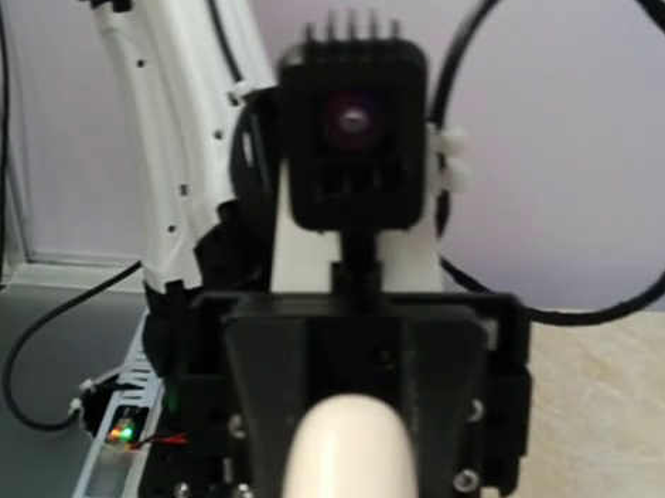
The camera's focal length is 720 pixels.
the point at 40,348 distance from lens: 25.4 inches.
range to the point at 440,152: 7.6 inches.
the point at 473,256 z distance from camera: 29.9 inches.
front-most of the point at 344,137, the point at 163,51: The point at 344,137.
the point at 198,352 z distance from camera: 8.0 inches.
the point at 494,419 z-depth: 8.1 inches.
distance the point at 344,137 to the point at 198,352: 3.1 inches.
